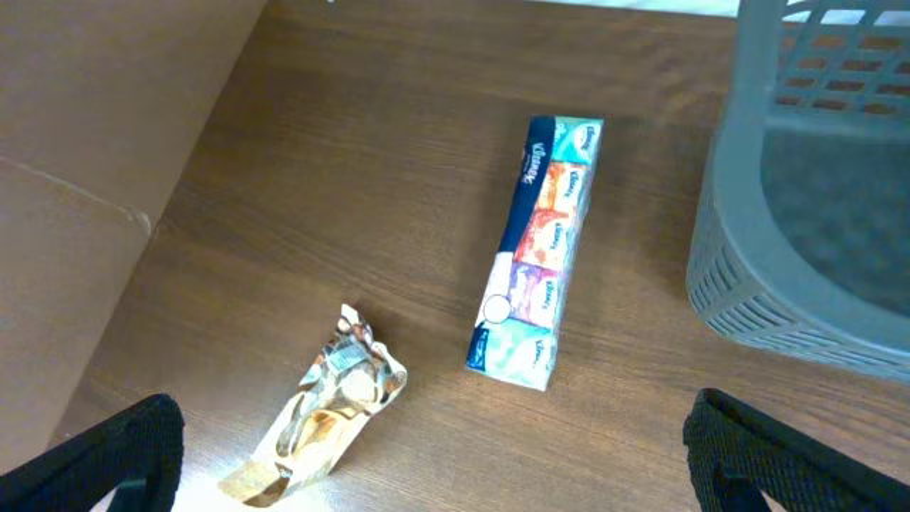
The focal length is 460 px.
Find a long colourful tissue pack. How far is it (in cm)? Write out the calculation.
Position in the image: (516, 326)
Opposite edges: (505, 380), (571, 119)
Size in pixels = √((571 - 505)² + (380 - 119)²) = 269 px
Physical size ≈ 26.3 cm
Distance from the camera = focal length × physical size / size in pixels = 460 × 26.3 / 269 = 45.0 cm
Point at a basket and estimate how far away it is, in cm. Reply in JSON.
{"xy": [798, 278], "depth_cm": 17.6}
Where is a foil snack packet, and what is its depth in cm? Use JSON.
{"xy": [356, 379], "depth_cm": 44.1}
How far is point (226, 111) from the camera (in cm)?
66.0
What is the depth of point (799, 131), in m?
0.44
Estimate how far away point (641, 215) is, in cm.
48.1
